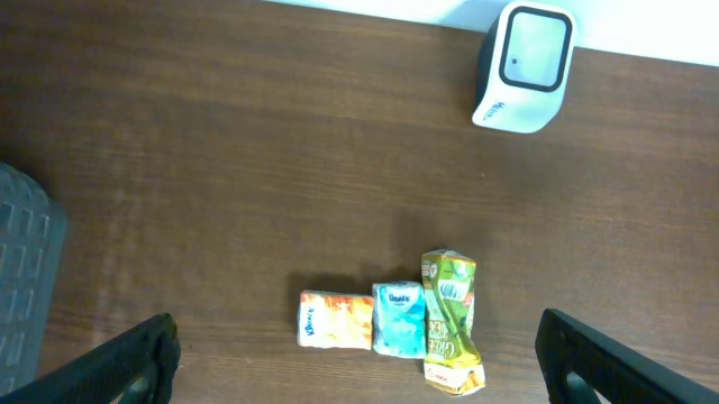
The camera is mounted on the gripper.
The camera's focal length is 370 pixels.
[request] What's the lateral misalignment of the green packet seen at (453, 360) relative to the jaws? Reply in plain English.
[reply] 0.089 meters right to line up with the green packet seen at (453, 360).
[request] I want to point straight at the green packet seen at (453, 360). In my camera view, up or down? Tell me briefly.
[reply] Down, in its own frame.
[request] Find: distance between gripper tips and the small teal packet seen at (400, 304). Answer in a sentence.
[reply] The gap is 0.286 meters.
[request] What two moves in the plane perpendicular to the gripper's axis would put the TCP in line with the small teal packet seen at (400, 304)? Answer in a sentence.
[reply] The sideways and vertical offset from the gripper's axis to the small teal packet seen at (400, 304) is 0.040 meters right and 0.183 meters down.
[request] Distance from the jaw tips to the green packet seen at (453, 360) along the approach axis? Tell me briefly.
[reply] Looks like 0.176 meters.
